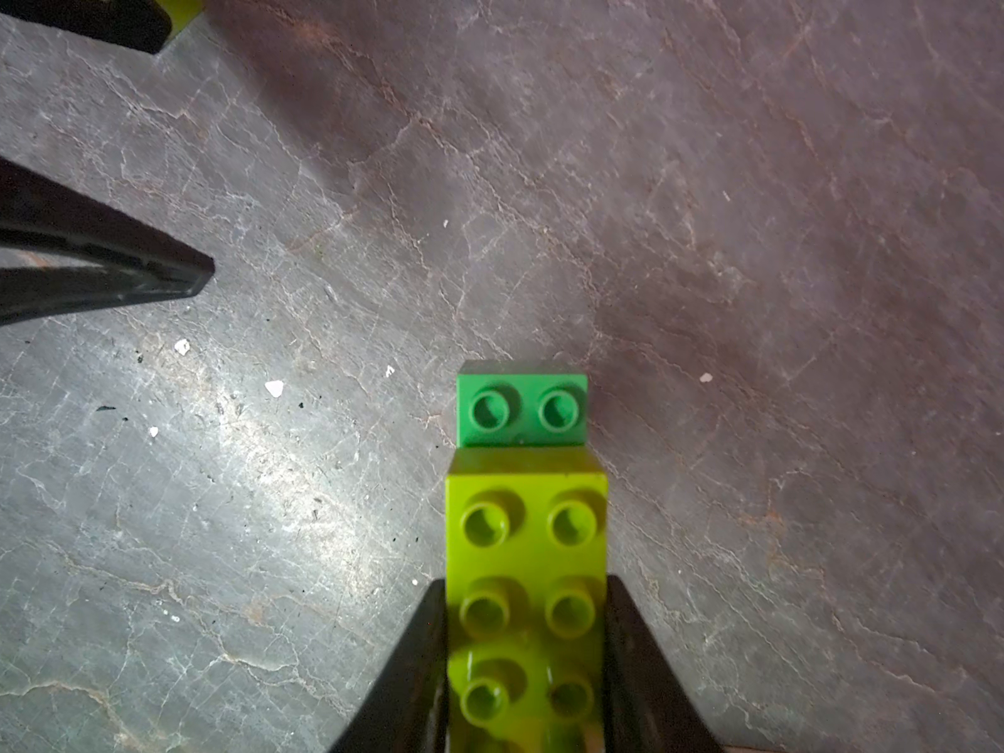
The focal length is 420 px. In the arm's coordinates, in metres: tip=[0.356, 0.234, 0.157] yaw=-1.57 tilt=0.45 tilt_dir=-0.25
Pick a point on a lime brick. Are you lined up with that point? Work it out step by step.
Lime brick: pixel (526, 497)
Going straight down, the gripper lands at: (520, 609)
Error right in the picture: about -0.001 m
Error up in the picture: about 0.029 m
Picture right, in the arm's axes = (cos(yaw), sin(yaw)) = (cos(-1.57), sin(-1.57)) = (0.001, -1.000)
Picture up, in the arm's axes = (-sin(yaw), cos(yaw)) = (1.000, 0.001)
Move = error right * picture right + error up * picture up = -0.001 * (0.001, -1.000) + 0.029 * (1.000, 0.001) = (0.029, 0.001) m
Target = tip + move = (0.356, 0.234) + (0.029, 0.001) = (0.385, 0.235) m
Distance to move = sqrt(0.029^2 + 0.001^2) = 0.029 m
Lined up (within 0.02 m)? 0.029 >= 0.02, so no
